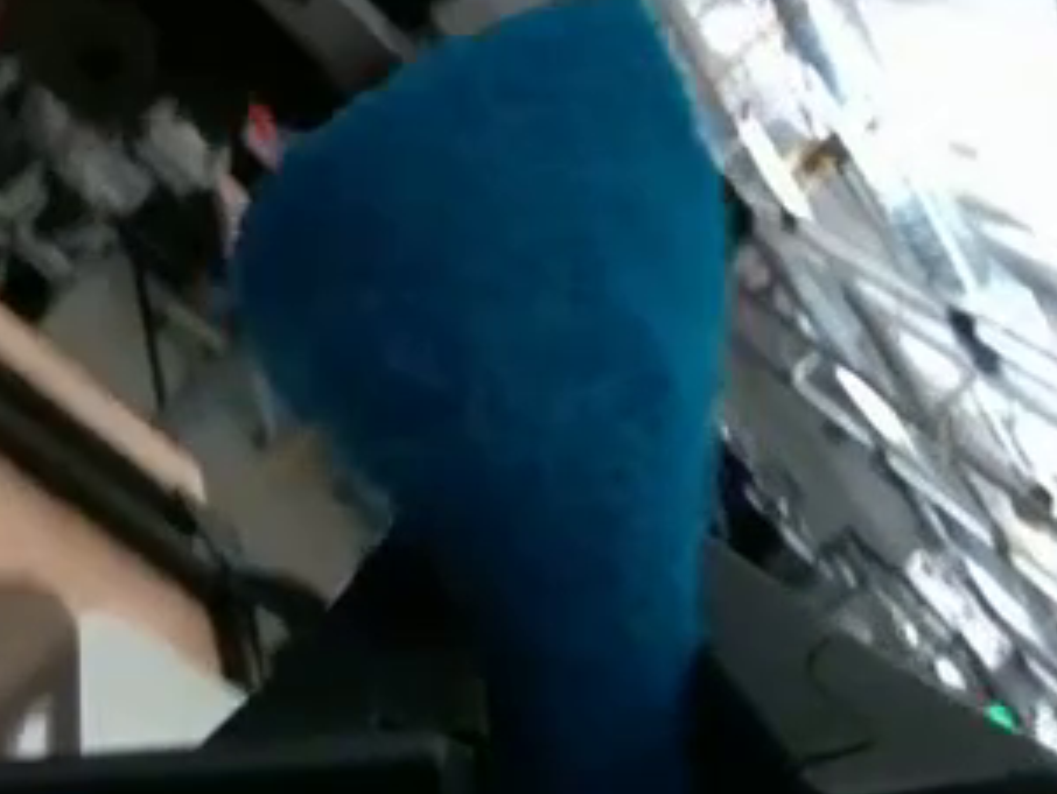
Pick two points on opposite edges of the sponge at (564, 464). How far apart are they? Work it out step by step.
True span ≈ 5.3 cm
Endpoints: (409, 64), (689, 785)
Span in the image = √((689 - 409)² + (785 - 64)²) = 773 px
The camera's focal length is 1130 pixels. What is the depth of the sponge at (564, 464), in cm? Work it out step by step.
Depth = focal length · true span / span in the image = 1130 · 5.3 / 773 = 7.7 cm
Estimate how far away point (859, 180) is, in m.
4.843
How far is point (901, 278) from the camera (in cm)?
491.5
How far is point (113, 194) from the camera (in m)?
2.135
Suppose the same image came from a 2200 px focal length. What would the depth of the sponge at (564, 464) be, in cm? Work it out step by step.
Depth = focal length · true span / span in the image = 2200 · 5.3 / 773 = 15.1 cm
